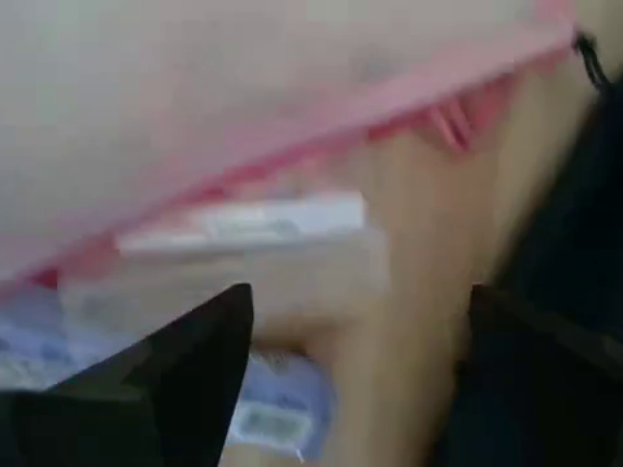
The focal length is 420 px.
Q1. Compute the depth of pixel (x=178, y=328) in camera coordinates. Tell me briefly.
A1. The z-distance from the camera to pixel (x=178, y=328) is 7.8 cm.

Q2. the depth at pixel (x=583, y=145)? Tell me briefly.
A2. The camera is separated from pixel (x=583, y=145) by 19.1 cm.

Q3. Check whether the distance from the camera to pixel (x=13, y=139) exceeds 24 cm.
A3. no

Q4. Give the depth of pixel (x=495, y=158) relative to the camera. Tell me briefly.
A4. The depth of pixel (x=495, y=158) is 17.7 cm.

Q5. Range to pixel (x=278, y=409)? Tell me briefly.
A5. Pixel (x=278, y=409) appears at a camera distance of 14.8 cm.

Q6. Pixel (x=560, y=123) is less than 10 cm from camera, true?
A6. no

